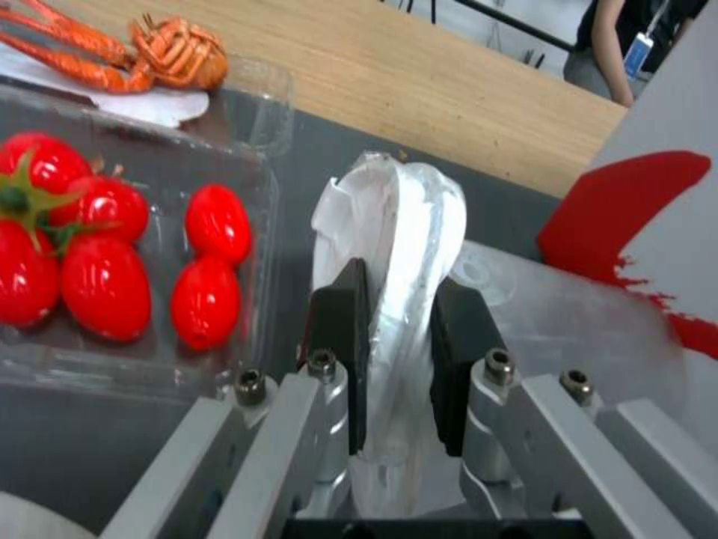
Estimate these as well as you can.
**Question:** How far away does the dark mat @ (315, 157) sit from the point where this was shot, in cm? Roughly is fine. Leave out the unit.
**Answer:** 24

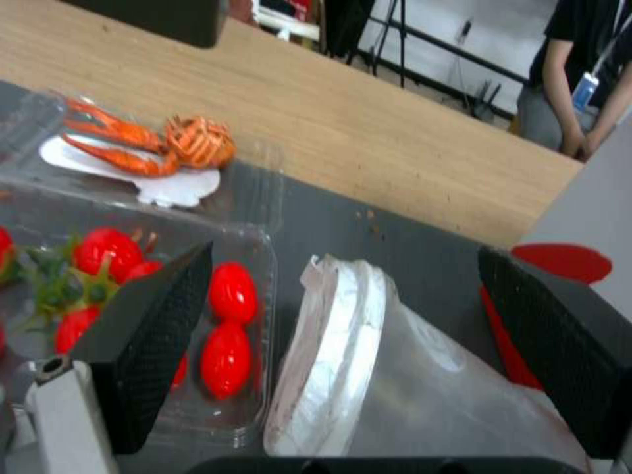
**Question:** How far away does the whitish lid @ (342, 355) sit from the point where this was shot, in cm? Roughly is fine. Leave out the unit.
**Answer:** 13

